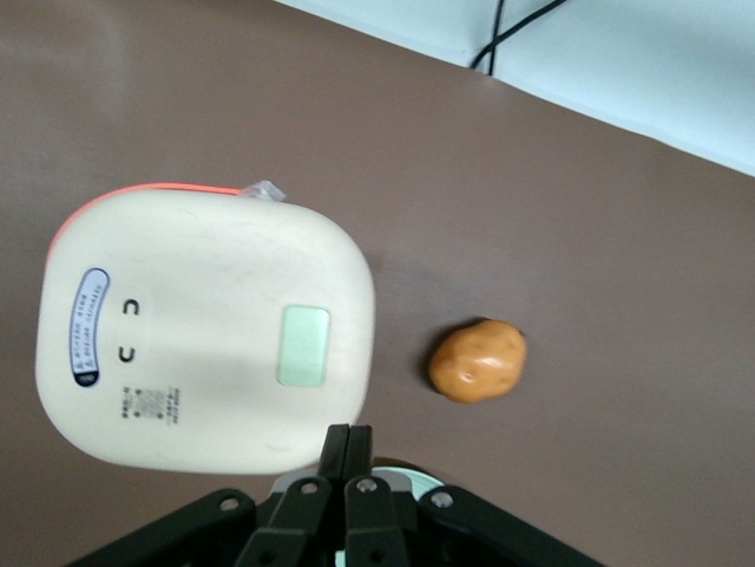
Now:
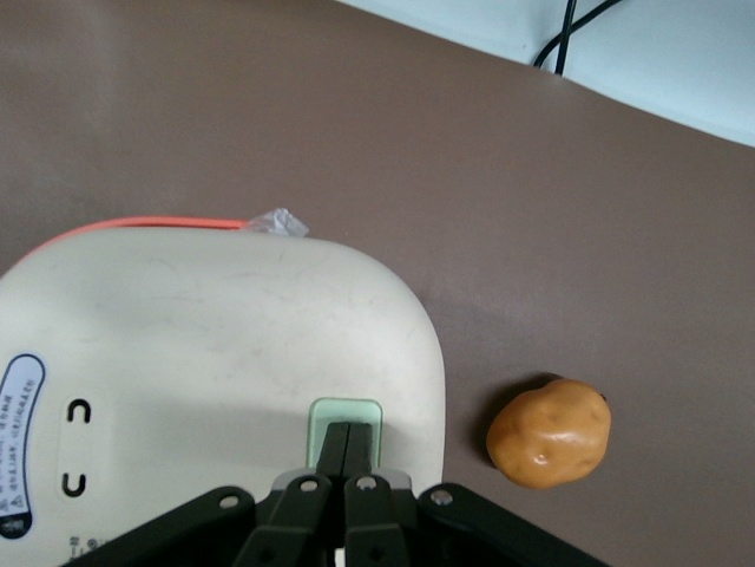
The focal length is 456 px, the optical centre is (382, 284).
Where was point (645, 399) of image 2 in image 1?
[559, 339]
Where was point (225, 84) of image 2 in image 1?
[218, 81]
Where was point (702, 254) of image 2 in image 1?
[606, 222]
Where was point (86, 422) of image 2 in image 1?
[135, 314]
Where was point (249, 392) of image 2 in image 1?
[242, 295]
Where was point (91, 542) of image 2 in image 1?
[138, 391]
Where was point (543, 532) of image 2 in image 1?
on the gripper
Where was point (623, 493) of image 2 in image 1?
[541, 413]
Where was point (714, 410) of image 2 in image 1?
[614, 347]
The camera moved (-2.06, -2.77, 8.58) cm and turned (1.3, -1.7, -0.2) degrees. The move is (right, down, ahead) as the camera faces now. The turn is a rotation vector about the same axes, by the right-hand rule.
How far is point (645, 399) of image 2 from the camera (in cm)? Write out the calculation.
In image 1: (559, 339)
Lens distortion: small
Without the rotation = (559, 339) rotated by (-1.3, 1.7, 0.2) degrees = (575, 351)
Shift in x = 575 - 645 = -70 px
Pixels from centre = 575 - 382 = 193 px
Depth = (focal length · move right - pixels from centre · move ahead) / shift = (456 · (-2.06) - 193 · 8.58) / (-70) = (-939.36 - 1655.94) / (-70) = -2595.3 / (-70) = 37.1 cm
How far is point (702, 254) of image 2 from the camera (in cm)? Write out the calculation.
In image 1: (606, 222)
Lens distortion: small
Without the rotation = (606, 222) rotated by (-1.3, 1.7, 0.2) degrees = (623, 232)
Shift in x = 623 - 702 = -79 px
Pixels from centre = 623 - 382 = 241 px
Depth = (focal length · move right - pixels from centre · move ahead) / shift = (456 · (-2.06) - 241 · 8.58) / (-79) = (-939.36 - 2067.78) / (-79) = -3007.14 / (-79) = 38.1 cm
